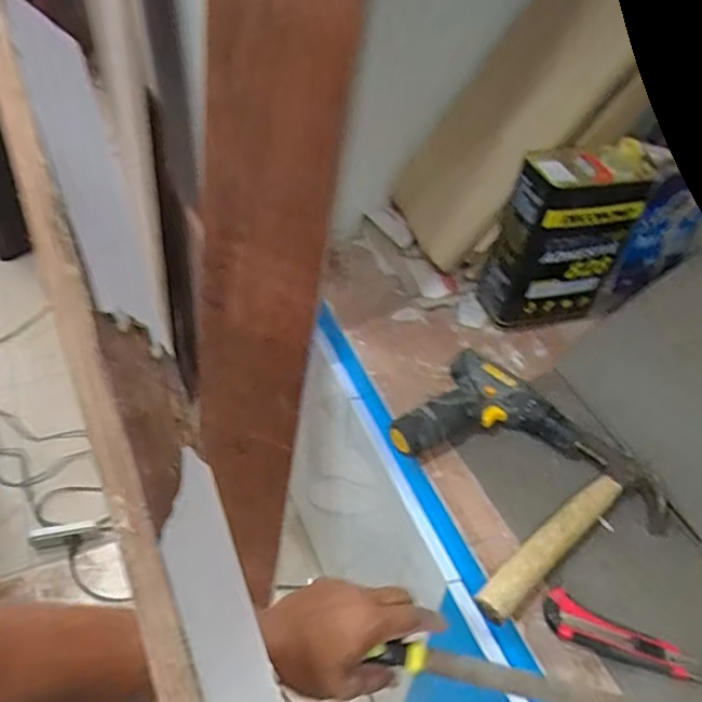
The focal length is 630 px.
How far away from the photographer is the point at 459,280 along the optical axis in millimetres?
995

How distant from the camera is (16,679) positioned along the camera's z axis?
0.365m

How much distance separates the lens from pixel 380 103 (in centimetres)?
96.6

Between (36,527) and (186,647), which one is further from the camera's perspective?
(36,527)

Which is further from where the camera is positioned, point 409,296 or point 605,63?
point 409,296

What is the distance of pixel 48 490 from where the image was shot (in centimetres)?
165.2

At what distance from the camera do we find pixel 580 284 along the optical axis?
2.993ft

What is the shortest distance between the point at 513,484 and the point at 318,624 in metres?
0.355

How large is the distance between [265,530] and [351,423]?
1.345ft

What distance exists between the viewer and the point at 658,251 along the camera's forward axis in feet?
3.151

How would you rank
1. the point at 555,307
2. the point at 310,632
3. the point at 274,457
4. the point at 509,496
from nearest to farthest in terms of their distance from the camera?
1. the point at 310,632
2. the point at 509,496
3. the point at 555,307
4. the point at 274,457

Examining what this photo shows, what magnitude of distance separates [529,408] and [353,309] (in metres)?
0.323

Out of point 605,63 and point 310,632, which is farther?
point 605,63

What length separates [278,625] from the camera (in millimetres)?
494

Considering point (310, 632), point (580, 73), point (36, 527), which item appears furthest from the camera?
point (36, 527)

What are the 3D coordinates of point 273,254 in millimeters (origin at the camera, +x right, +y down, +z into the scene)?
(-104, -130, 847)

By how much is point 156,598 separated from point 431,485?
0.538 metres

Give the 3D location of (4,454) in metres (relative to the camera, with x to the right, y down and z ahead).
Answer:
(-0.905, 0.270, 1.650)

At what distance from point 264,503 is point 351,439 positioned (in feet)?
1.432

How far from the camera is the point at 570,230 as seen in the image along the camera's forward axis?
82.3 centimetres

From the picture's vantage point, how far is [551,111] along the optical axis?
85.5cm

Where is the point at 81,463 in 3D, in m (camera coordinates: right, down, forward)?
(-0.728, 0.305, 1.706)

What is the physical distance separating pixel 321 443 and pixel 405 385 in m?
0.664
